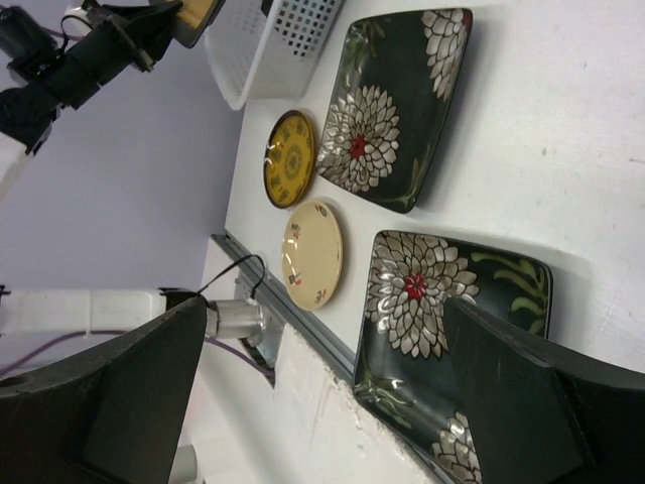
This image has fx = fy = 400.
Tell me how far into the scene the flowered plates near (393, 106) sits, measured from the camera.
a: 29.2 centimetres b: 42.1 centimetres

b: 42.1 centimetres

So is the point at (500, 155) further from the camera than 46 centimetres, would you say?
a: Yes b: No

b: No

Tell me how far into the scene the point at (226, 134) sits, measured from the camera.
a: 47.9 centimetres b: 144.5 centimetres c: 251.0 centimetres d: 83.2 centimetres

d: 83.2 centimetres

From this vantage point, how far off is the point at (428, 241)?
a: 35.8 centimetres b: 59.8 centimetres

a: 35.8 centimetres

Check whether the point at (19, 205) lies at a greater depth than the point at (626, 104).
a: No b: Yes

b: Yes

